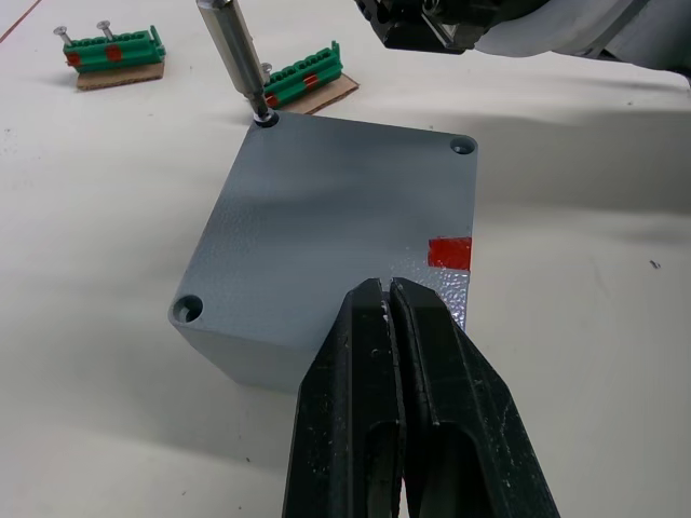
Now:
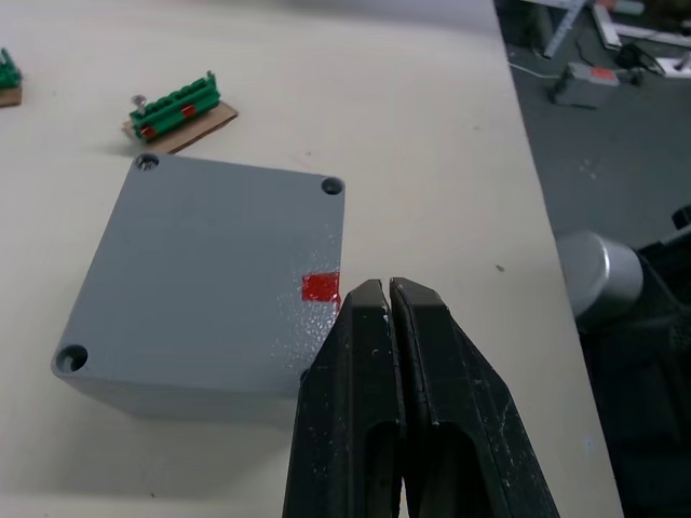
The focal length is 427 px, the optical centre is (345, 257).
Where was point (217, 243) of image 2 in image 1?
[337, 198]
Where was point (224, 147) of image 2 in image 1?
[343, 118]
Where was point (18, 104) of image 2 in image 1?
[160, 77]
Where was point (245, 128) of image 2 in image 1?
[366, 99]
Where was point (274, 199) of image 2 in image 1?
[400, 156]
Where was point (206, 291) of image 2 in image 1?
[323, 247]
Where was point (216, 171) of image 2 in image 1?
[340, 126]
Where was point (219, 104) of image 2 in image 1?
[341, 75]
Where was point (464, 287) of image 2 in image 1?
[607, 282]
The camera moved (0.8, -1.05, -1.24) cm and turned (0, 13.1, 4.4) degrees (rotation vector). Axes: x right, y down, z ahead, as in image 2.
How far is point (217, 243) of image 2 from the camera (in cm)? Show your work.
Match in image 1: (337, 198)
Lens distortion: small
With the camera's turn undone = (337, 198) rotated by (0, -13.1, -4.4) degrees = (233, 201)
Parallax in y = 201 - 243 = -42 px
Pixels from centre = 201 - 257 = -56 px
Depth = (focal length * move down - pixels from centre * move ahead) / parallax = (427 * (-1.05) - (-56) * (-1.24)) / (-42) = (-448.35 - 69.44) / (-42) = -517.79 / (-42) = 12.3 cm
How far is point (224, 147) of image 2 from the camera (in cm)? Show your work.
Match in image 1: (343, 118)
Lens distortion: small
With the camera's turn undone = (343, 118) rotated by (0, -13.1, -4.4) degrees = (232, 118)
Parallax in y = 118 - 147 = -29 px
Pixels from centre = 118 - 257 = -139 px
Depth = (focal length * move down - pixels from centre * move ahead) / parallax = (427 * (-1.05) - (-139) * (-1.24)) / (-29) = (-448.35 - 172.36) / (-29) = -620.71 / (-29) = 21.4 cm
